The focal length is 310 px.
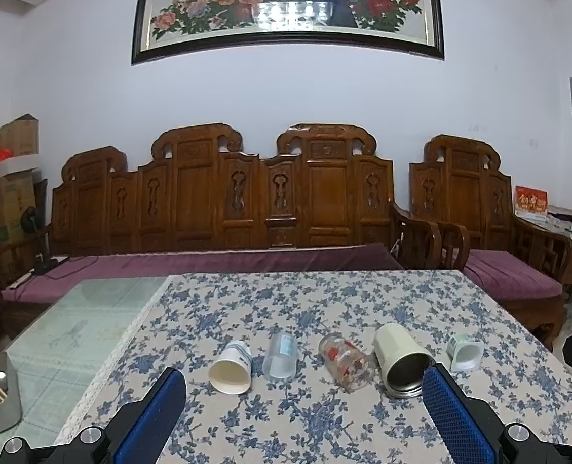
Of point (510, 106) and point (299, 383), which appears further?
point (510, 106)

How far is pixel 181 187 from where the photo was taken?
164.7cm

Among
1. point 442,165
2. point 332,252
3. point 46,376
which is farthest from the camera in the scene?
point 442,165

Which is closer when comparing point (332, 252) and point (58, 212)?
point (332, 252)

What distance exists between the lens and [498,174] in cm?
156.1

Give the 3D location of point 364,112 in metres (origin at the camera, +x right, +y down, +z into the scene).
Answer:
(0.415, -0.673, 1.590)

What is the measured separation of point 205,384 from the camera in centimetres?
48.2

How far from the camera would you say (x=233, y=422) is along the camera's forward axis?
402mm

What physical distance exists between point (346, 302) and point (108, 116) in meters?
1.781

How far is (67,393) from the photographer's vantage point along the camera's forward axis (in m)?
0.428

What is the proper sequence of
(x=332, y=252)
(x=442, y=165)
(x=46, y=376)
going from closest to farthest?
(x=46, y=376) < (x=332, y=252) < (x=442, y=165)

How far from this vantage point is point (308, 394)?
0.460 meters

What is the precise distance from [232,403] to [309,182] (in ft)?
4.314

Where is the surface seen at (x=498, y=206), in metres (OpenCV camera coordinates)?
(1.268, -0.205, 1.563)

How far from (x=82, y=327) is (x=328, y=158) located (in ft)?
4.484

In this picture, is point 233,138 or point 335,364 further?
point 233,138

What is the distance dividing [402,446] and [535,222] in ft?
5.590

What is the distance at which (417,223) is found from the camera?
1.215 m

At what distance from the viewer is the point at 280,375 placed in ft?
1.616

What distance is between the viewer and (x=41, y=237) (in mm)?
1550

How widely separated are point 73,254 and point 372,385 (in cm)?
194.5

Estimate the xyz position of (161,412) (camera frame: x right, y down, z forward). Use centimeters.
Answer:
(-4.3, 5.8, 8.6)

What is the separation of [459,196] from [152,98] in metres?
1.859
